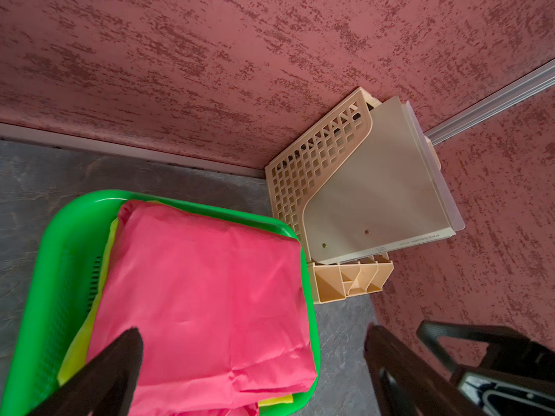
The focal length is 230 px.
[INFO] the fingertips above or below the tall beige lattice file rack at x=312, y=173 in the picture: Below
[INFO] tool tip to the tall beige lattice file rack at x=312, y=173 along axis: 39.1cm
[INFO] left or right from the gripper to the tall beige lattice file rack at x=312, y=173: Right
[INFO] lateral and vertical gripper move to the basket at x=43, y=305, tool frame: Left: 19.6cm, then down: 8.7cm
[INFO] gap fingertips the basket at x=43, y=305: 23.3cm
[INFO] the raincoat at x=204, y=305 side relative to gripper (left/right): Left
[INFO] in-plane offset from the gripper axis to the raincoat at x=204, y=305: Left: 5.8cm, then down: 13.0cm
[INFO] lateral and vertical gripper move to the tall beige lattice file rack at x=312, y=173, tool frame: Right: 11.8cm, then down: 7.1cm
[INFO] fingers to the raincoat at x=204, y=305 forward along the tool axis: 12.9cm
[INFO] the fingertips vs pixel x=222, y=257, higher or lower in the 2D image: Lower
